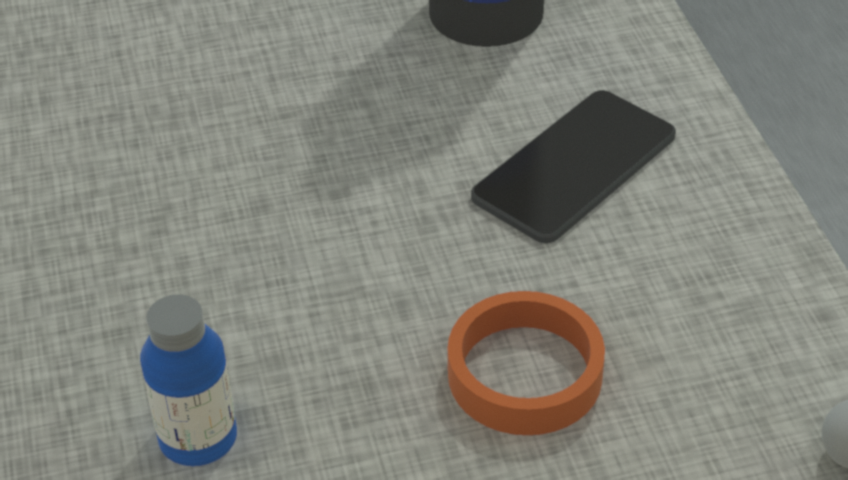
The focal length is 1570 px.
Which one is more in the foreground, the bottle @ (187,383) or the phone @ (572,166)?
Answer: the bottle
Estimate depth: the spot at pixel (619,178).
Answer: 41 inches
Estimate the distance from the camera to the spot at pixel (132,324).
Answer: 39 inches
